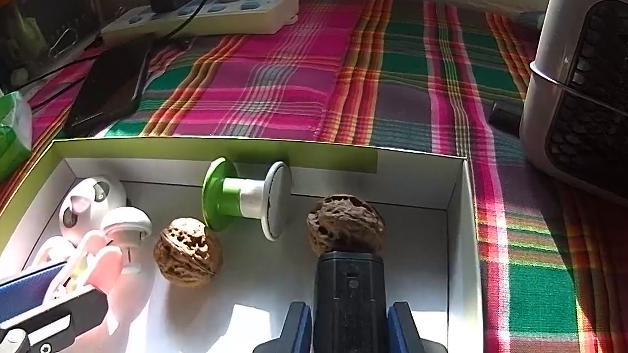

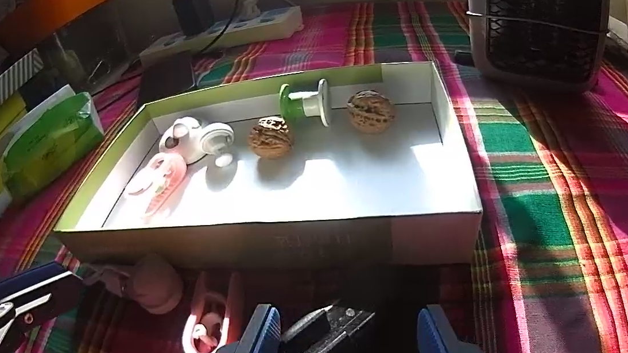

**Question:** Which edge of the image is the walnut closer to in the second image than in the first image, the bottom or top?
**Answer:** top

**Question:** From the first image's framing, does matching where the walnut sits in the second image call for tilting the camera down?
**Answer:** yes

